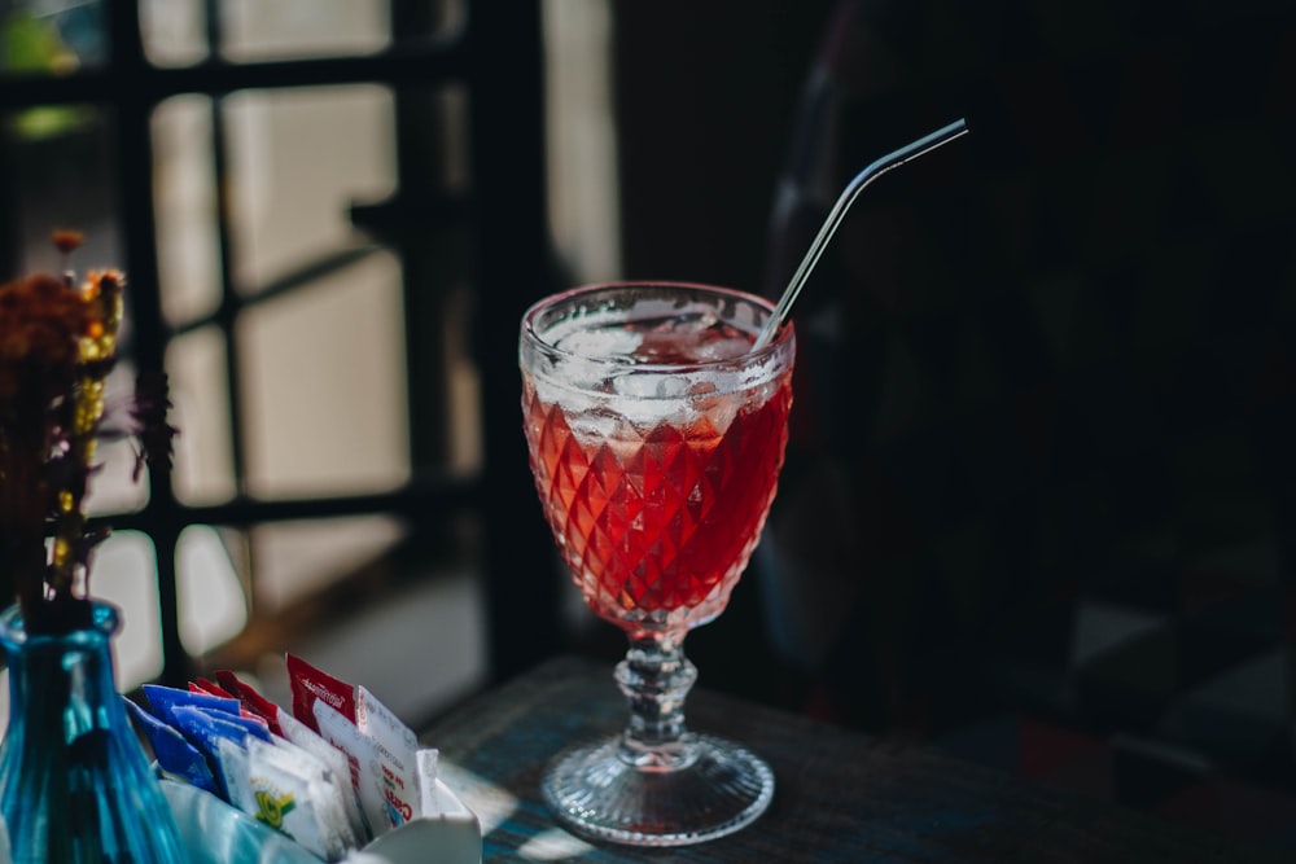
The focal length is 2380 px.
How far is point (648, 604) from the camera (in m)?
0.76
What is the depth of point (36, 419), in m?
0.61
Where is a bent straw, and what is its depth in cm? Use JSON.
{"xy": [840, 214], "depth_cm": 73.5}
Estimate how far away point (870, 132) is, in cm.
103.0
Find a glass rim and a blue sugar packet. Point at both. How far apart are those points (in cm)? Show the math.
Glass rim: pixel (653, 367), depth ≈ 71.7 cm
Blue sugar packet: pixel (174, 750), depth ≈ 69.6 cm
Difference across the image ≈ 18.0 cm
Depth difference = 71.7 − 69.6 = 2.1 cm
Straight-line distance = √(difference across the image² + depth difference²) = √(18.0² + 2.1²) = 18.1 cm
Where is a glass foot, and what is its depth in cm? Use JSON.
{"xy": [657, 792], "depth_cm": 77.6}
